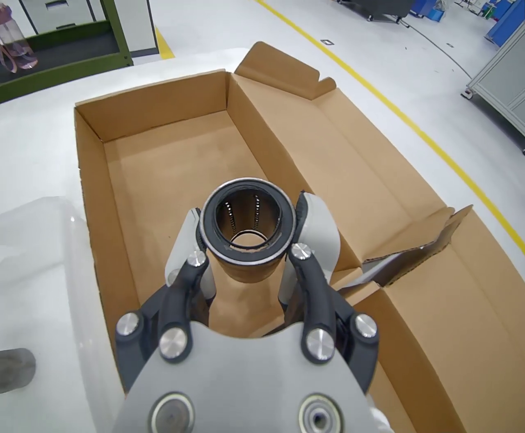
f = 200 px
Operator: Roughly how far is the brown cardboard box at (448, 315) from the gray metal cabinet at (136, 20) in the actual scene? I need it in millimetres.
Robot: 2049 millimeters
